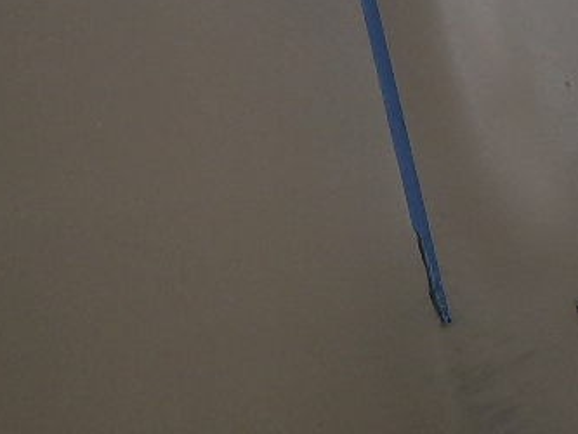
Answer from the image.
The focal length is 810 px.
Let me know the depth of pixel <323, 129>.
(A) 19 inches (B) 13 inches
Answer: A
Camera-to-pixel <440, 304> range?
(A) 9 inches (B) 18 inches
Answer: B
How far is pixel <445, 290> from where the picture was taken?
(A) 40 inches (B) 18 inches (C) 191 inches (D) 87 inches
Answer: B
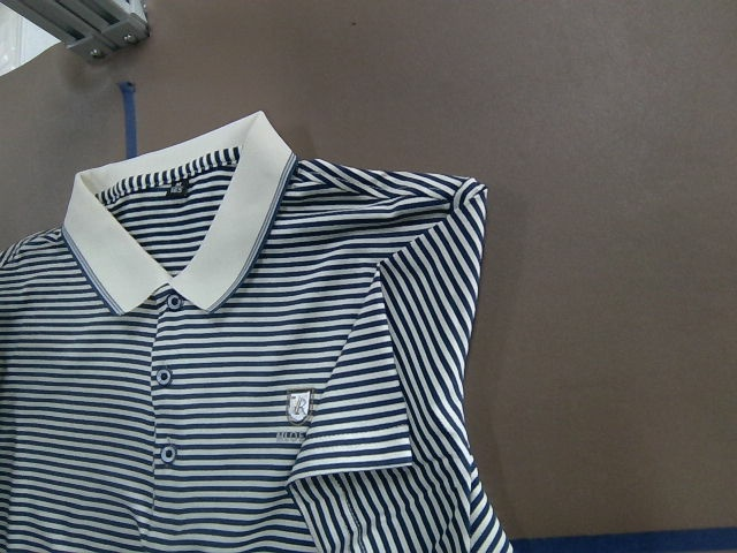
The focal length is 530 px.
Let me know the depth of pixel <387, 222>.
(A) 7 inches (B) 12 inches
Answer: B
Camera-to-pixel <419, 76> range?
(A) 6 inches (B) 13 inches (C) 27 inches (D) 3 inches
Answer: B
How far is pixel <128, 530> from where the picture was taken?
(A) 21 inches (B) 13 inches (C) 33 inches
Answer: B
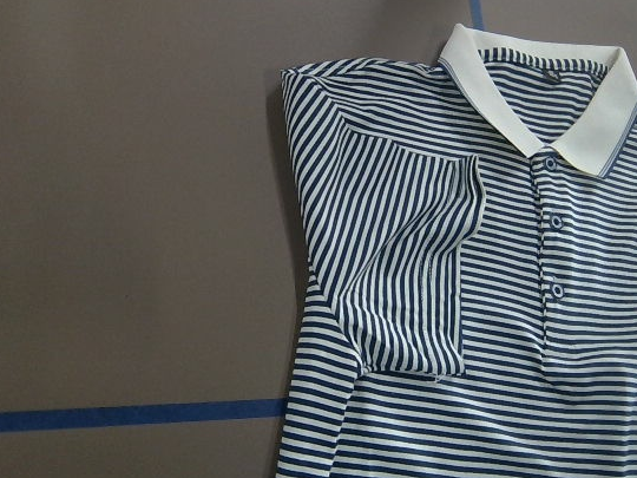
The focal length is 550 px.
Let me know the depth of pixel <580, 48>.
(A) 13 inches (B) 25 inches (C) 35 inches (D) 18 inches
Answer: D
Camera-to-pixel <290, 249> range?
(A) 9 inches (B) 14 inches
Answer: B
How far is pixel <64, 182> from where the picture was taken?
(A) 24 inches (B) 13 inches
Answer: B
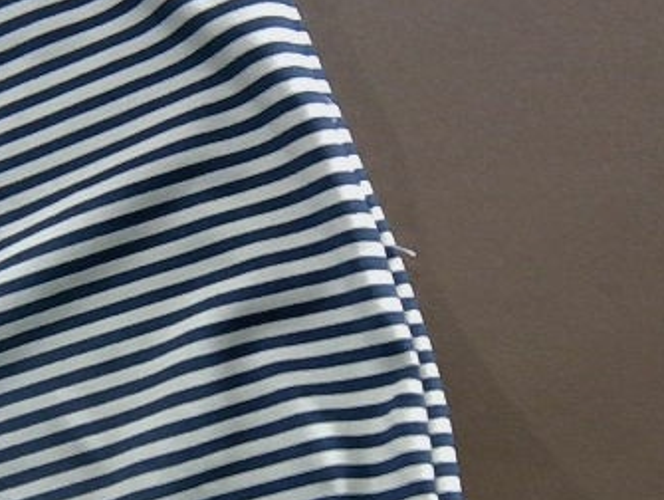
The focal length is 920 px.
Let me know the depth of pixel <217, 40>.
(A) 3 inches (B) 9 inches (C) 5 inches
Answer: B
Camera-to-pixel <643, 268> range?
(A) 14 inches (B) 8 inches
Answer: B
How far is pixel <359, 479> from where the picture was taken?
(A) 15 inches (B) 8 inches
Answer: B
